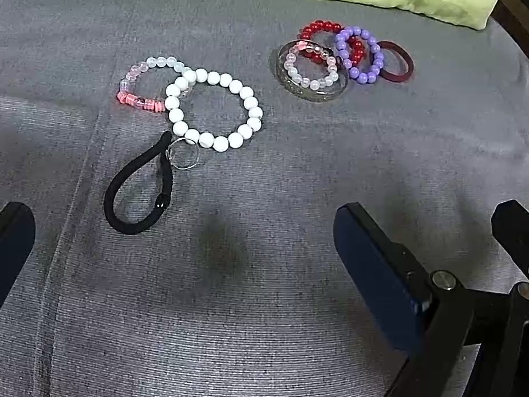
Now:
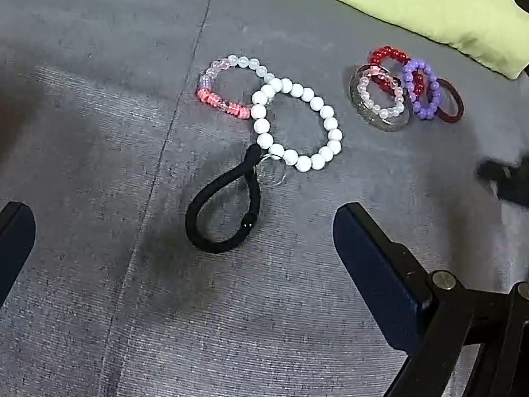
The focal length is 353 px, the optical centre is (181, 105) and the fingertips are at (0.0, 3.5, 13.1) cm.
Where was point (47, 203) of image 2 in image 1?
out of view
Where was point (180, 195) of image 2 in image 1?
[101, 186]
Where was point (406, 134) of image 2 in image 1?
[343, 101]
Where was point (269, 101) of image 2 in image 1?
[185, 92]
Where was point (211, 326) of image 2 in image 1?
[128, 300]
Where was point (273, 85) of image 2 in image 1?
[187, 76]
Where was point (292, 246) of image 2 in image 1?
[212, 222]
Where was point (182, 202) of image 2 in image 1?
[103, 192]
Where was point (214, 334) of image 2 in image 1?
[132, 308]
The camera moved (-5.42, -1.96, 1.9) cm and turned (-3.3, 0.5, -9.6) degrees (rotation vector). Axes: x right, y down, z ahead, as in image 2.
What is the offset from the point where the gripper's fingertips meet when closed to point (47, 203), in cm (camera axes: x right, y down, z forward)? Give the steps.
In image 1: out of view, so can't triangulate
Estimated depth: about 15.9 cm
Right of the camera: about -6.6 cm
Down from the camera: about 4.8 cm
From the fingertips = (right, down, depth) - fingertips = (-6.6, 4.8, 15.9) - (0.0, 3.5, 13.1) = (-6.6, 1.3, 2.8) cm
Between the fingers? no
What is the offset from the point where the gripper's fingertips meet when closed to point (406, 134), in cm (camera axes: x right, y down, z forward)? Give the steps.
In image 1: (343, 101)
Lens distortion: too large to triangulate
Estimated depth: about 23.8 cm
Right of the camera: about 17.9 cm
Down from the camera: about 2.3 cm
From the fingertips = (right, down, depth) - fingertips = (17.9, 2.3, 23.8) - (0.0, 3.5, 13.1) = (17.9, -1.2, 10.7) cm
Between the fingers? no
